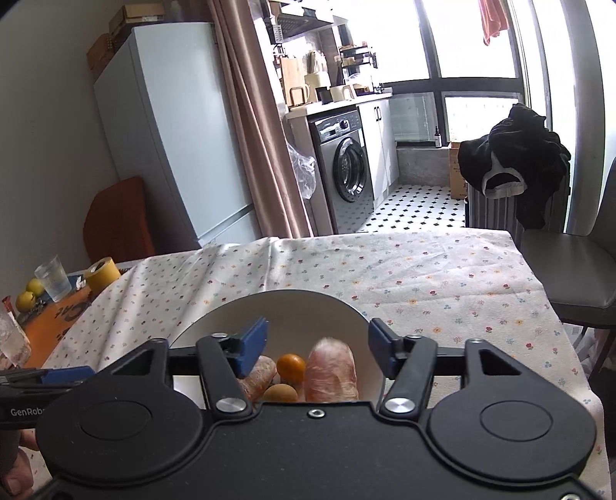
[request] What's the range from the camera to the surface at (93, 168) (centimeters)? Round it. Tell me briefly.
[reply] Estimated at 103cm.
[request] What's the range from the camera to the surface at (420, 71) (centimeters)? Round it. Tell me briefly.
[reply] Estimated at 212cm.
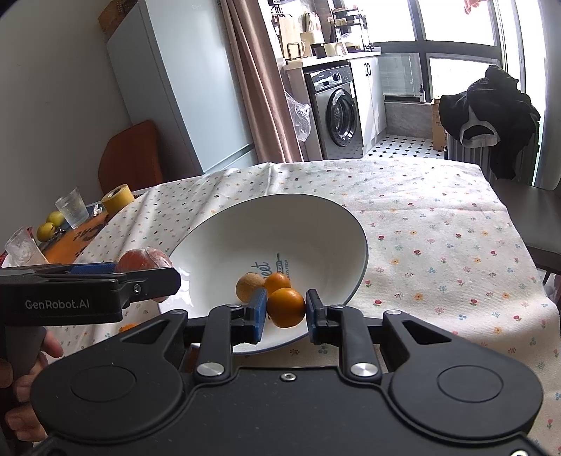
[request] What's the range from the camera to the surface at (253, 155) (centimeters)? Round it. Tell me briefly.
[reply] Estimated at 126cm.
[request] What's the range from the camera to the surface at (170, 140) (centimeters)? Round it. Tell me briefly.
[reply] Estimated at 103cm.
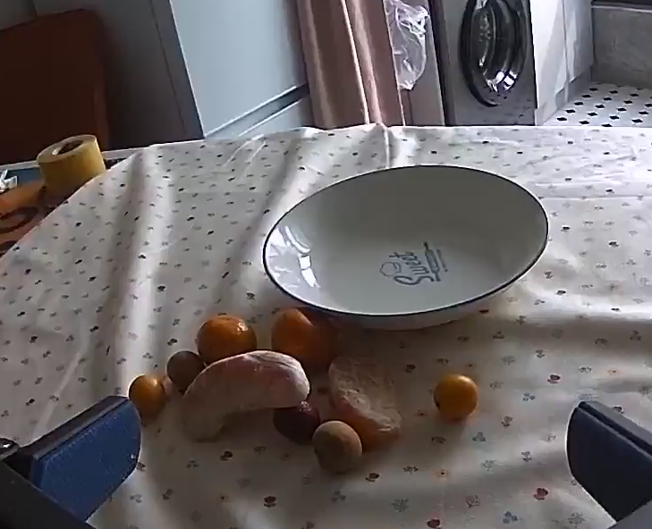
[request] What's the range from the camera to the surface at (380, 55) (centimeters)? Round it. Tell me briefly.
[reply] Estimated at 156cm.
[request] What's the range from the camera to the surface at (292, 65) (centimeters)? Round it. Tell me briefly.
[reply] Estimated at 146cm.
